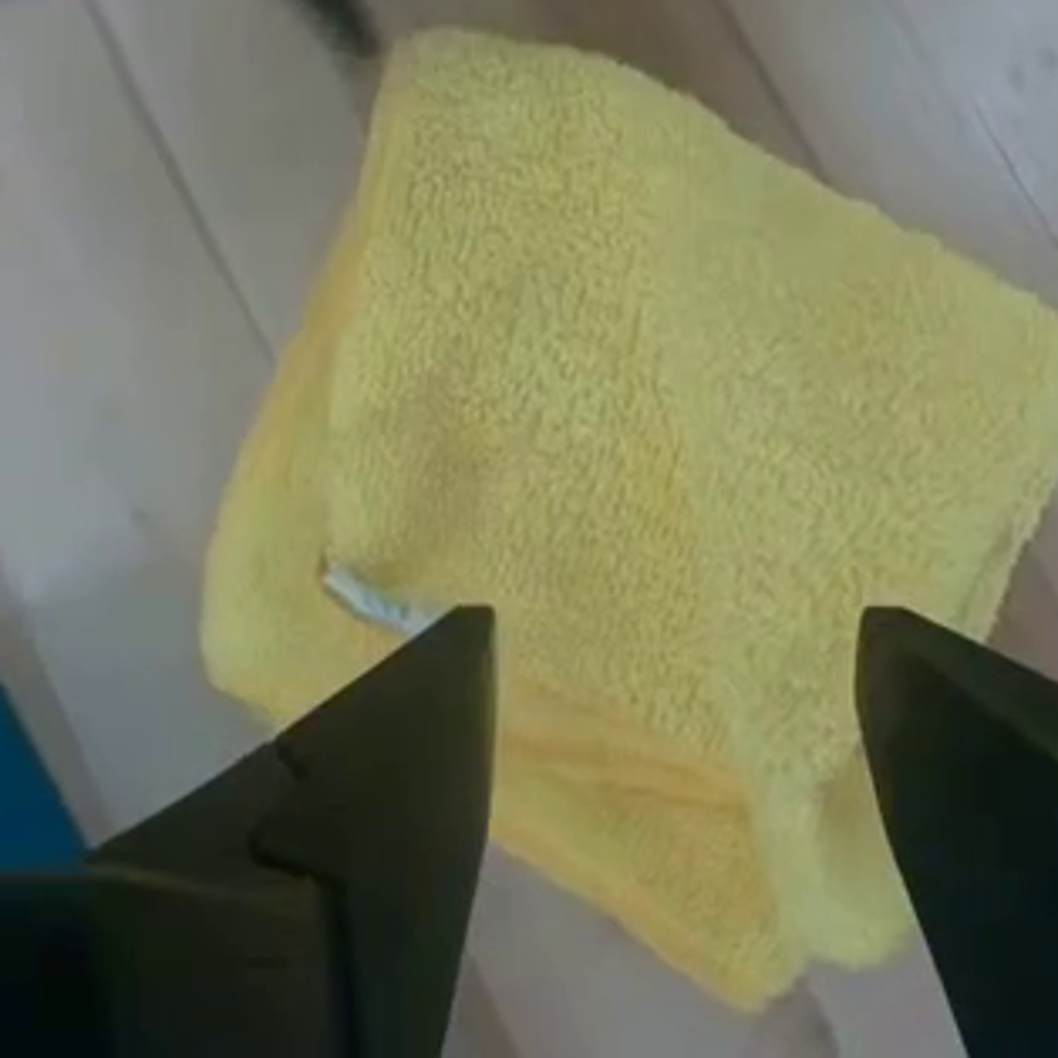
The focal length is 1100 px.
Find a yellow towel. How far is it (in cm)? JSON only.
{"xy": [672, 416], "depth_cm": 21.8}
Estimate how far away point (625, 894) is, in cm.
22.4
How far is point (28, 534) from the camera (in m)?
0.270
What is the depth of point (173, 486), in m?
0.257
